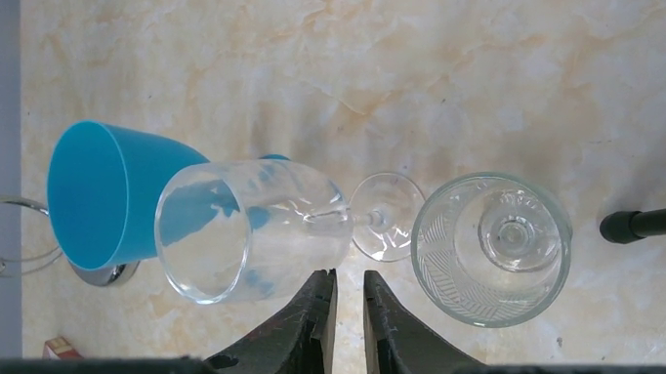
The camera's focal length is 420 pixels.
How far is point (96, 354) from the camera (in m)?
0.539
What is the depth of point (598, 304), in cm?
26.1
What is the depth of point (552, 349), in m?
0.275
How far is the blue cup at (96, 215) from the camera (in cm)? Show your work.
True size ≈ 8.8 cm
Opposite edges: (71, 262), (143, 133)
Size in the image = √((143 − 71)² + (262 − 133)²) = 148 px
Distance = focal length × true size ÷ size in the image = 420 × 8.8 ÷ 148 = 25.0 cm
